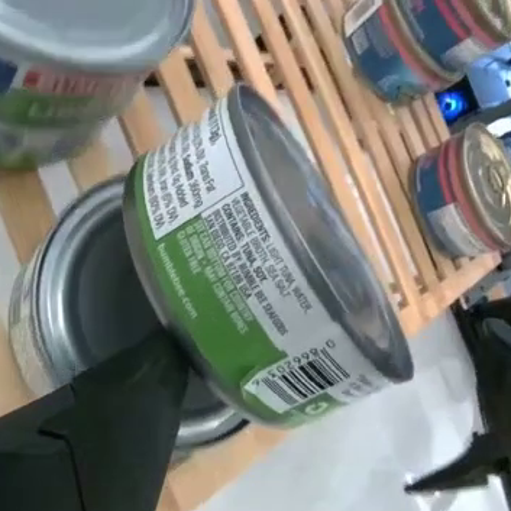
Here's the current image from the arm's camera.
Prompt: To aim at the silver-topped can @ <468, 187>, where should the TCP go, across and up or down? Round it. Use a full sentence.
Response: In its own frame, the gripper should go toward the silver-topped can @ <468, 187> by 10 centimetres to the right and 0 centimetres up.

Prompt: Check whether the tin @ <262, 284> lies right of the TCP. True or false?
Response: False.

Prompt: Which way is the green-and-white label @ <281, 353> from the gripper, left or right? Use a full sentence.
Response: The lateral correction needed for the green-and-white label @ <281, 353> is to the left.

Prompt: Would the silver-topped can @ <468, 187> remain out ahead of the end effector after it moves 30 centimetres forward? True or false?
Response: False.

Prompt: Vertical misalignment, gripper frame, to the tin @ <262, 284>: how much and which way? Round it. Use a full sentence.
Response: In the wrist camera image, the vertical offset of the tin @ <262, 284> from the gripper's pointing line is 2 centimetres up.

